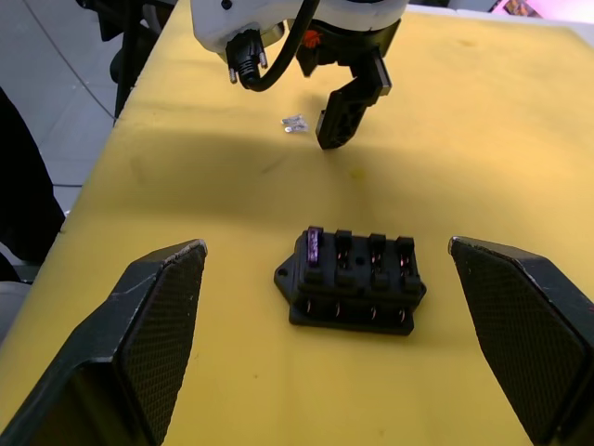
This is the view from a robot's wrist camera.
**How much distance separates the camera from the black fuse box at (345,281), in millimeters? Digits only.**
168

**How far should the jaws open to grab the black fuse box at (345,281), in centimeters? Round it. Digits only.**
5

